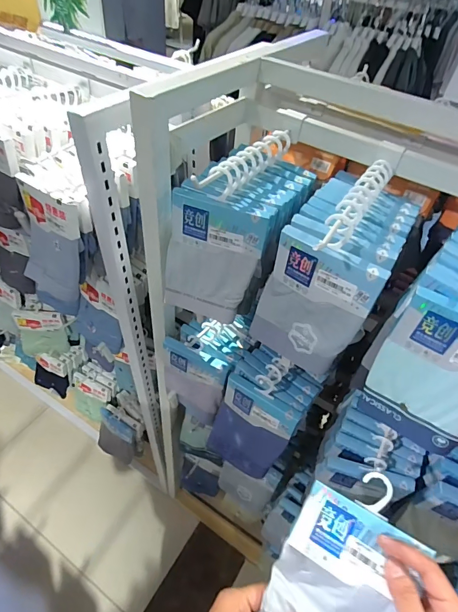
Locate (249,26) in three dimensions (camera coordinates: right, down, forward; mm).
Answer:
(94, -1299, 1713)

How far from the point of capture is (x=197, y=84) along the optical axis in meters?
0.45

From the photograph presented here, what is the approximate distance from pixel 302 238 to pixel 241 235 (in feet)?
0.27

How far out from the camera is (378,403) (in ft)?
1.40

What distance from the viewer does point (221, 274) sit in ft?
1.61

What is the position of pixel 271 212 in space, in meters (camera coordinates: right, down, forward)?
(0.050, -0.110, 0.432)

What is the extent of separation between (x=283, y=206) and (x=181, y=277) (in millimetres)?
164

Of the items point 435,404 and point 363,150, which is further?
point 363,150

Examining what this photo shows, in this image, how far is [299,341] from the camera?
0.47 metres

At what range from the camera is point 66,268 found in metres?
0.59

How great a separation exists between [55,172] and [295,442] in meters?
0.73

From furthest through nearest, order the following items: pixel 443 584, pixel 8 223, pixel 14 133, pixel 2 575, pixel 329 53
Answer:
pixel 329 53, pixel 2 575, pixel 8 223, pixel 14 133, pixel 443 584

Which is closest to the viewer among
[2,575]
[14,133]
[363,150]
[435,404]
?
[435,404]

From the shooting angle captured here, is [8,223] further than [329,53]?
No

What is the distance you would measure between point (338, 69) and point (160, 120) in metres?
1.47

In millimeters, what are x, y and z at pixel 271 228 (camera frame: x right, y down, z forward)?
(53, -96, 456)

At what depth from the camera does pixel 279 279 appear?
45.1 centimetres

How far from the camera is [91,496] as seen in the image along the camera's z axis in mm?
1516

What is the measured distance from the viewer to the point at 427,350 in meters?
0.38

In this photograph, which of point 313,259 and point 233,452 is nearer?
point 313,259

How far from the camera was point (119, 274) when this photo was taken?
24.09 inches

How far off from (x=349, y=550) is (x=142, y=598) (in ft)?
4.17

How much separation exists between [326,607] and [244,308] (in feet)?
1.12
